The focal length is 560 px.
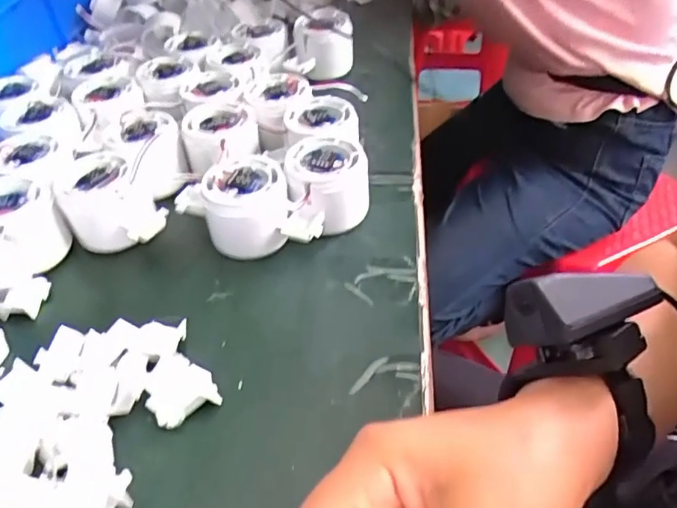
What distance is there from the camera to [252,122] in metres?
0.43

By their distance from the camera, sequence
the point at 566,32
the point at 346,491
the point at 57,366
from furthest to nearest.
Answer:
the point at 566,32, the point at 57,366, the point at 346,491

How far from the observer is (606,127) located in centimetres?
71.6

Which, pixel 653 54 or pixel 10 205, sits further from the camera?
pixel 653 54

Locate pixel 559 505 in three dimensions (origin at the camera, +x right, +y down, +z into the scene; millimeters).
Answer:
(76, 87, 195)

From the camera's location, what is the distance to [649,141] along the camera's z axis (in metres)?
0.76

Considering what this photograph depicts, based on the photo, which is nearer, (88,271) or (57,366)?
(57,366)

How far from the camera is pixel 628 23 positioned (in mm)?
685

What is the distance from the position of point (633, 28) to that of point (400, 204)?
474mm

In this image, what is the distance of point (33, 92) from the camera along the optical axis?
0.49 meters

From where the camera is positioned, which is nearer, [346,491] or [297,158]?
[346,491]

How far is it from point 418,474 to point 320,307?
0.575 feet

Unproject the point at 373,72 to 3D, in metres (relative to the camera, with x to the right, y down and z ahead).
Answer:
(0.035, -0.182, 0.561)

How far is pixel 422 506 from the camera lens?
7.38 inches

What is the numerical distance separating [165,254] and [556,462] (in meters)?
0.28

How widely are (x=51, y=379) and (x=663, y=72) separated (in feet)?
2.54

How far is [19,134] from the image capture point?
0.44m

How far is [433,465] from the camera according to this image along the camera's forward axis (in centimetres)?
18.9

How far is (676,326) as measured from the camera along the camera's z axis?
11.29 inches

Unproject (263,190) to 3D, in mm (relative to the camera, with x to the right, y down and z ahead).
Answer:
(-49, -41, 367)

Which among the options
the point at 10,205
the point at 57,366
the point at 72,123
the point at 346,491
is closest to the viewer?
the point at 346,491

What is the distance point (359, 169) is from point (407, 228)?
0.06 meters

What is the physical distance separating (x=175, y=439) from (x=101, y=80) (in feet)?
1.14
